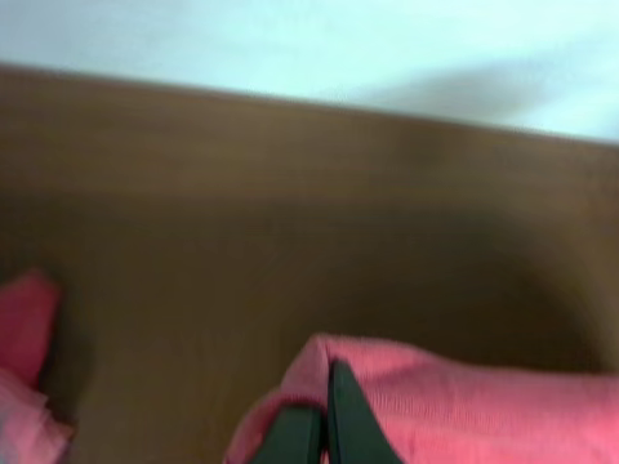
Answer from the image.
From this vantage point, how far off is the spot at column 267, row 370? Roughly 41.1 centimetres
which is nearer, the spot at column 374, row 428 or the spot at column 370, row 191 The spot at column 374, row 428
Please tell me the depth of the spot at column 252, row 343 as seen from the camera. Roughly 41.7 centimetres
